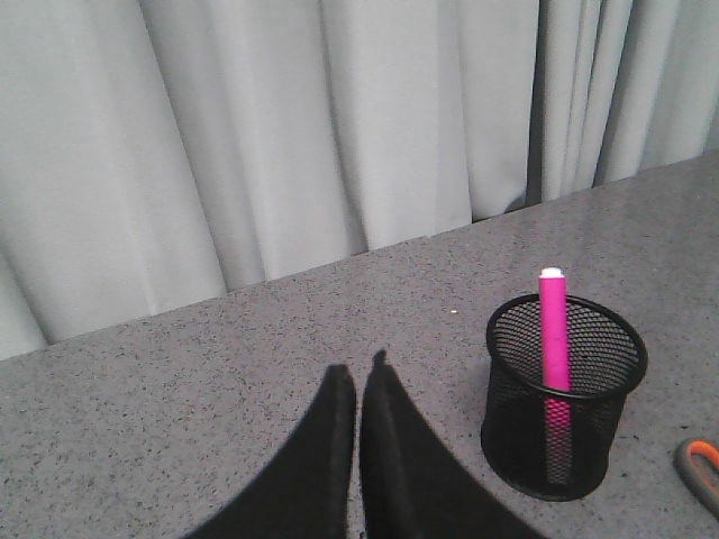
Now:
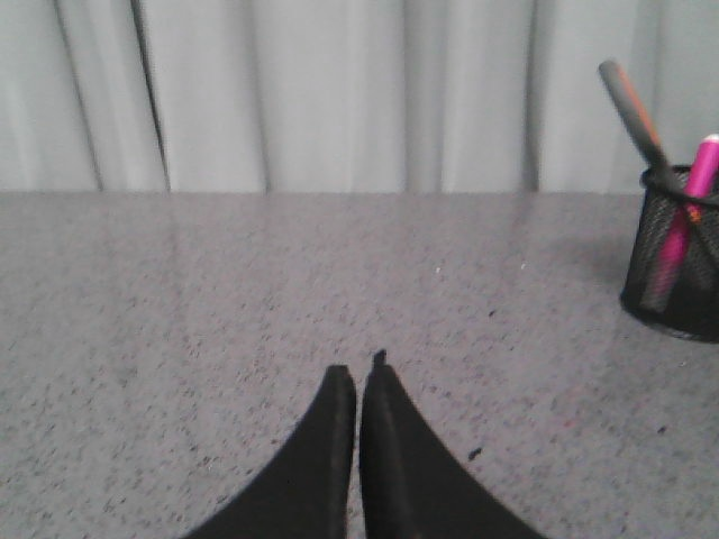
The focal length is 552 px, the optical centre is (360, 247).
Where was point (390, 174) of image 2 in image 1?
[202, 280]
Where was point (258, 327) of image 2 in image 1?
out of view
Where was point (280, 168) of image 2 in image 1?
[55, 302]
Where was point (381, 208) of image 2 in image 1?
[201, 337]
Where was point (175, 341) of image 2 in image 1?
out of view
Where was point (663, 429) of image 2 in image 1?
out of view
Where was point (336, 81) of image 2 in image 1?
[100, 196]
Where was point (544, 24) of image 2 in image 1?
[339, 79]
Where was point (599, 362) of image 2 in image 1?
out of view
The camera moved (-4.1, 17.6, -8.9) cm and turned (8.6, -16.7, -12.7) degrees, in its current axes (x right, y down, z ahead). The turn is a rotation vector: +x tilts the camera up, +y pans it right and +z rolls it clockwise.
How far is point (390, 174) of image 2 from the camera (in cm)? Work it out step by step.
In image 1: (202, 280)
Lens distortion: small
Without the rotation = (202, 280) rotated by (-8.6, 16.7, 12.7) degrees = (352, 344)
Disparity in y = 344 − 174 = 170 px
Pixels from centre = 344 − 247 = 97 px
Depth = (focal length × move down − pixels from centre × move ahead) / disparity = (552 × 17.6 − 97 × (-8.9)) / 170 = (9715.2 − (-863.3)) / 170 = 10578.5 / 170 = 62.2 cm
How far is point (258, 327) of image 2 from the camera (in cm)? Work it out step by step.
In image 1: out of view, so can't triangulate
Estimated depth ≈ 36.7 cm
